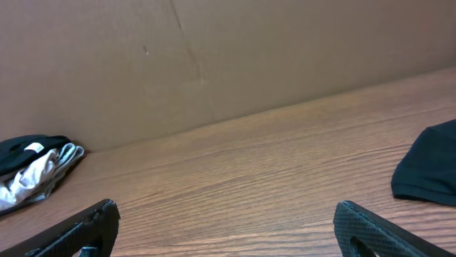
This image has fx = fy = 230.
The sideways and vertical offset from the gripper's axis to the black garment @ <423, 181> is 24.6 centimeters right and 10.9 centimeters down.
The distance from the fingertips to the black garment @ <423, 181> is 31.5 centimeters.
